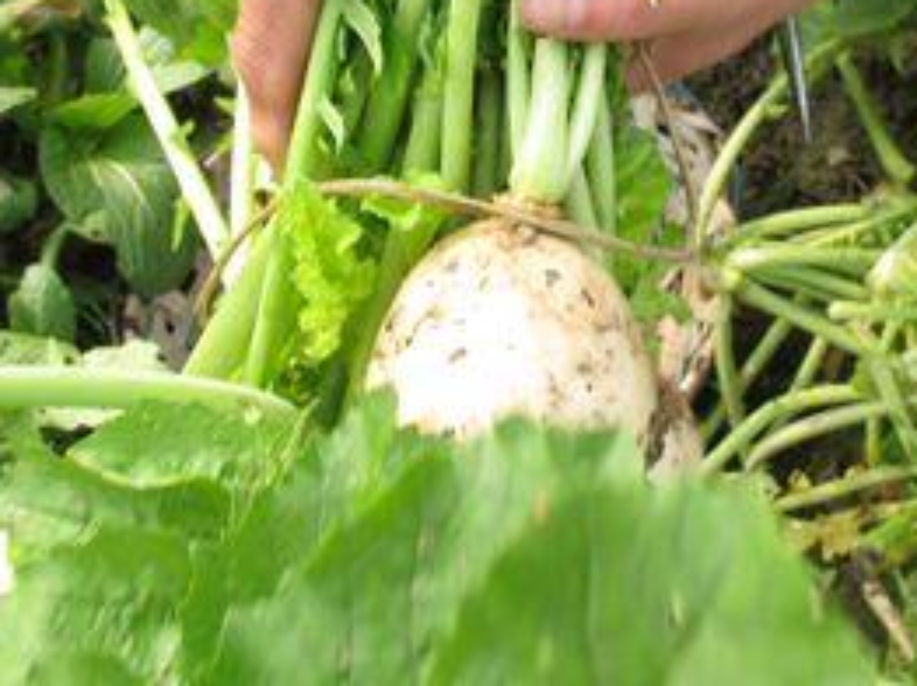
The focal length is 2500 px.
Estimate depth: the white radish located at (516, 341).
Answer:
812 mm.
